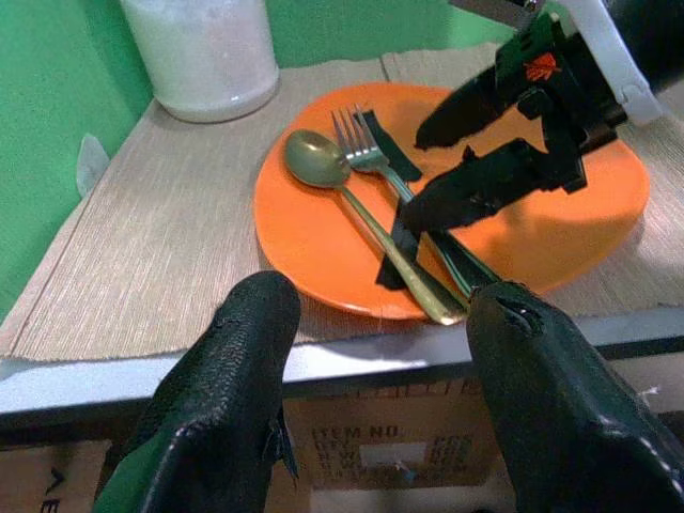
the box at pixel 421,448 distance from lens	63.7cm
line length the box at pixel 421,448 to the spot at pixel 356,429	12.9cm
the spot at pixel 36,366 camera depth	20.4cm
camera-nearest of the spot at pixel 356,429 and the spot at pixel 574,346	the spot at pixel 574,346
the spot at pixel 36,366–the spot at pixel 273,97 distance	26.5cm
